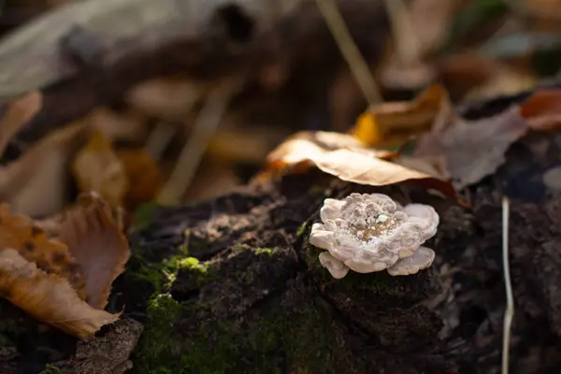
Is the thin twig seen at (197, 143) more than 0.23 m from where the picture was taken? Yes
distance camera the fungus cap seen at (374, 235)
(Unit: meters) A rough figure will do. 0.29 m
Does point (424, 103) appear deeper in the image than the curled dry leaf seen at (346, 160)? Yes
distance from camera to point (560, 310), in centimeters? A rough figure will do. 32 cm
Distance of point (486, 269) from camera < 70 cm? Yes
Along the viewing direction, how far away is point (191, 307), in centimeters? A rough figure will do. 31 cm
